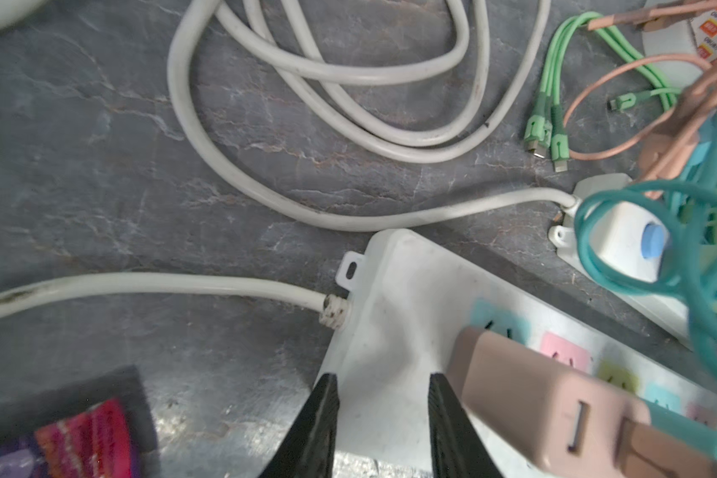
What side-to-side motion aligns the claw with the long power strip near (419,292) in metres? Just the number. Use signs: + is right.

0.015

Looking through the gripper camera, what's the vertical distance between the gripper's aim line and the long power strip near (419,292) in metres? Just the number. Use signs: + is down.

-0.019

Distance from the jaw tips to the shorter power strip near (630,236) along the approach axis in metres? Just the number.

0.079

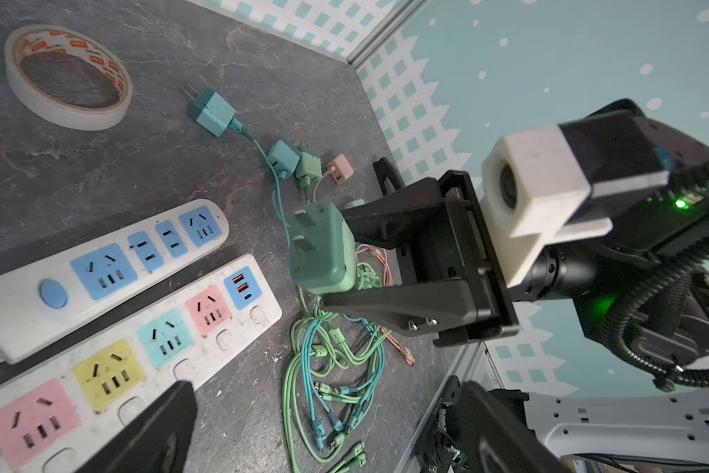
What side-to-side motion aligns the claw with the round blue button in metres? Just the number. Count right as positive.

-0.188

Distance from the jaw tips to the round blue button along the approach axis in metres? Just the number.

0.102

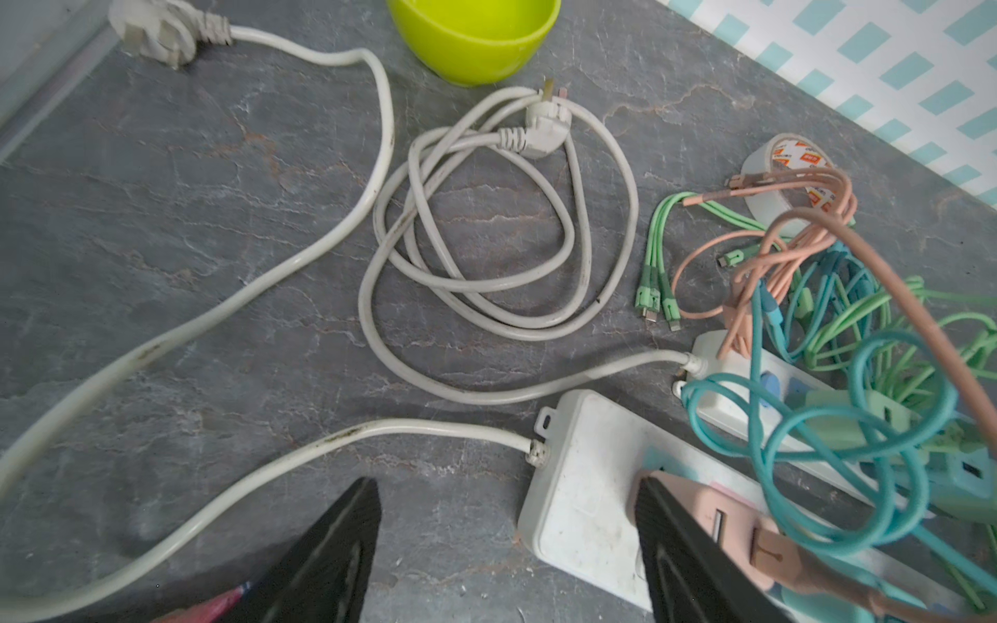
What side-to-side motion aligns the claw with the long power strip near (576,528) in metres? Just the number. Use signs: + is right.

0.034

Distance from the jaw tips to the long power strip near (576,528) along the approach axis in metres? Just the number.

0.038

